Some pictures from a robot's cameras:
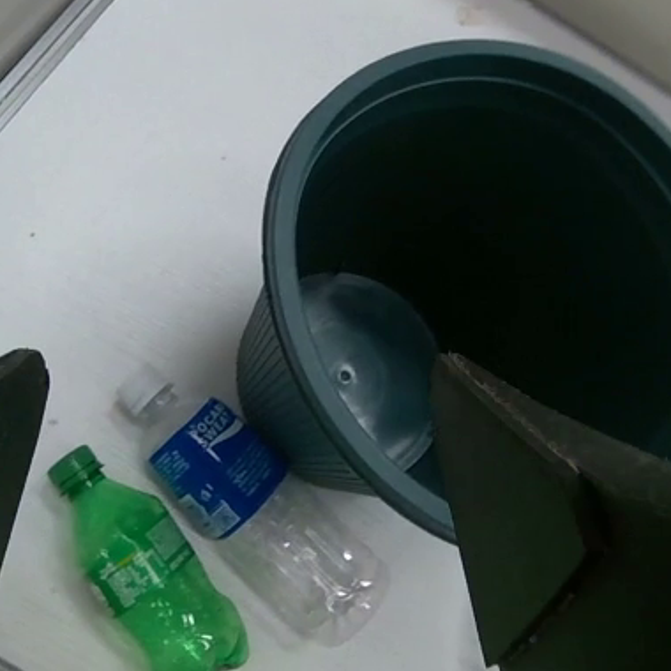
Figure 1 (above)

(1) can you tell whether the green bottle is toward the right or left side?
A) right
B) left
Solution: B
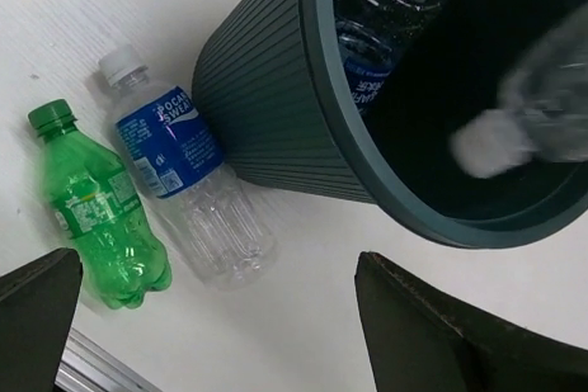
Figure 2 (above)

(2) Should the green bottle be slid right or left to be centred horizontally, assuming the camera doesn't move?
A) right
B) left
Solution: A
